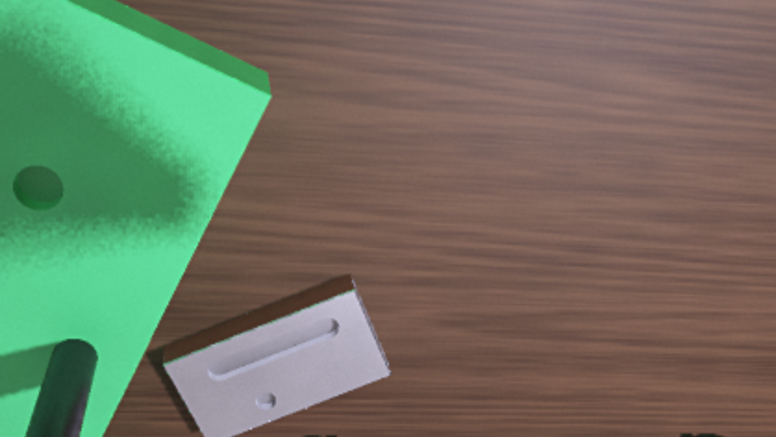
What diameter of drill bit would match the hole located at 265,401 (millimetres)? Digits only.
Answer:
8
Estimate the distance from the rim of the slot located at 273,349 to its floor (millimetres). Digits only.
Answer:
4
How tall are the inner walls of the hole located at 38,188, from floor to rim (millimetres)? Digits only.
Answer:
7
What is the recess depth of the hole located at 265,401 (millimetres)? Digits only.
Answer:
4
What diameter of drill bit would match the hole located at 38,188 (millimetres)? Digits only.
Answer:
15
